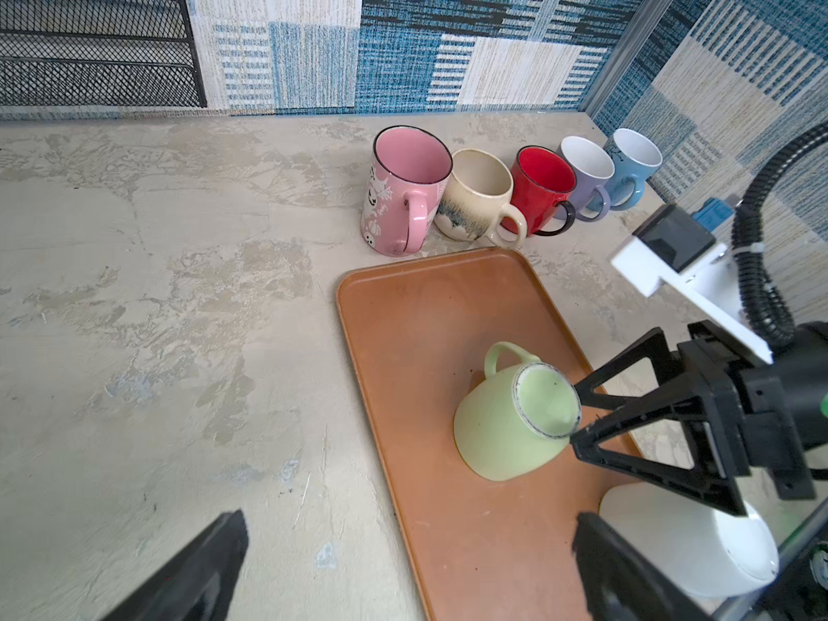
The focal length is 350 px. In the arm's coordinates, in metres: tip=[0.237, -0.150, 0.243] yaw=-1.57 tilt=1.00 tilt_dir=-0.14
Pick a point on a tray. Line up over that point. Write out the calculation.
Tray: pixel (417, 322)
Going straight down, the gripper lands at: (346, 510)
Error right in the picture ≈ 0.065 m
Error up in the picture ≈ 0.175 m
Picture right, in the arm's axes = (cos(yaw), sin(yaw)) = (cos(-1.57), sin(-1.57)) = (0.001, -1.000)
Picture up, in the arm's axes = (-sin(yaw), cos(yaw)) = (1.000, 0.001)
Move = error right × picture right + error up × picture up = 0.065 × (0.001, -1.000) + 0.175 × (1.000, 0.001) = (0.175, -0.065) m
Goal = tip + move = (0.237, -0.150) + (0.175, -0.065) = (0.412, -0.215) m
Distance to move = √(0.175² + (-0.065)²) = 0.187 m
Lined up already (within 0.02 m)? 0.187 ≥ 0.02, so no
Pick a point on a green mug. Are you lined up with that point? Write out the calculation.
Green mug: pixel (508, 430)
Going straight down, the gripper lands at: (346, 510)
Error right in the picture ≈ 0.114 m
Error up in the picture ≈ 0.049 m
Picture right, in the arm's axes = (cos(yaw), sin(yaw)) = (cos(-1.57), sin(-1.57)) = (0.001, -1.000)
Picture up, in the arm's axes = (-sin(yaw), cos(yaw)) = (1.000, 0.001)
Move = error right × picture right + error up × picture up = 0.114 × (0.001, -1.000) + 0.049 × (1.000, 0.001) = (0.049, -0.114) m
Goal = tip + move = (0.237, -0.150) + (0.049, -0.114) = (0.286, -0.264) m
Distance to move = √(0.049² + (-0.114)²) = 0.124 m
Lined up (within 0.02 m)? 0.124 ≥ 0.02, so no
